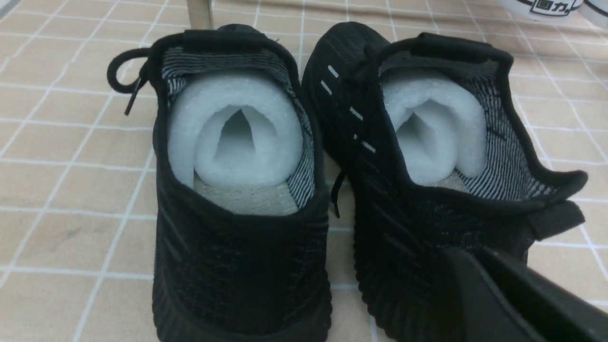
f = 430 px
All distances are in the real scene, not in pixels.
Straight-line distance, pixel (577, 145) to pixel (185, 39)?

About 12.3 inches

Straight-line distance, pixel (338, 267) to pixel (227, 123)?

About 4.1 inches

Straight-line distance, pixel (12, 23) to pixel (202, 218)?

About 15.0 inches

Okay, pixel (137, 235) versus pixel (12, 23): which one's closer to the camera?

Pixel (137, 235)

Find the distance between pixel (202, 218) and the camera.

About 6.1 inches

